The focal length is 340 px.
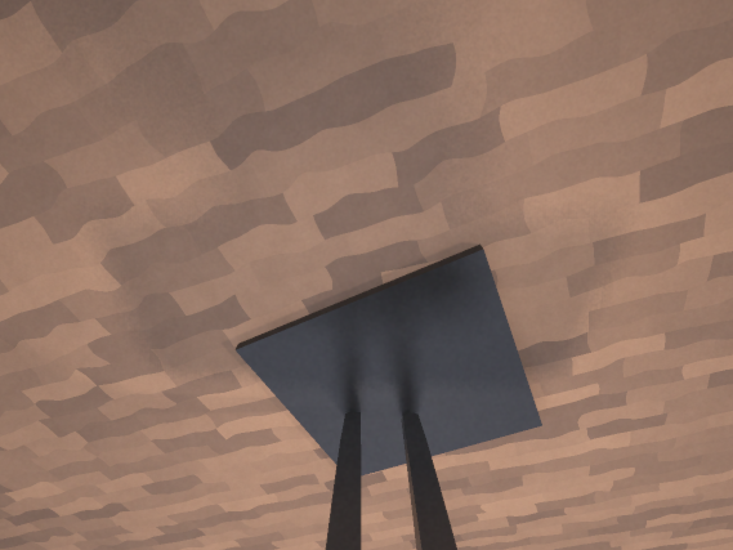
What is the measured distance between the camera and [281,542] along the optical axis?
0.205 m

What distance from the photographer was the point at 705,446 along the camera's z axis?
163mm

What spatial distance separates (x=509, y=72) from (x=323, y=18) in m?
0.047

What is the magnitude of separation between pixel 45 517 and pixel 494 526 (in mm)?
256

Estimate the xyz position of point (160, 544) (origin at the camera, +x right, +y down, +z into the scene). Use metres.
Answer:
(-0.127, 0.166, 0.204)

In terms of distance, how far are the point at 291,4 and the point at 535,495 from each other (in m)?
0.232

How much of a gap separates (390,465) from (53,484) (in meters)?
0.175

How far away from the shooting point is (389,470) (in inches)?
6.65

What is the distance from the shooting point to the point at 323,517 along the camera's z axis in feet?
0.624

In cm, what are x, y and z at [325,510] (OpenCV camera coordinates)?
(-2.3, 13.1, 18.7)

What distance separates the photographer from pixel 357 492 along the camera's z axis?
0.360 feet

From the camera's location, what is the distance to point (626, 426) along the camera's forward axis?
155mm

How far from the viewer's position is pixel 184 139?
91mm

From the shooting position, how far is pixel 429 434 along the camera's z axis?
150 millimetres
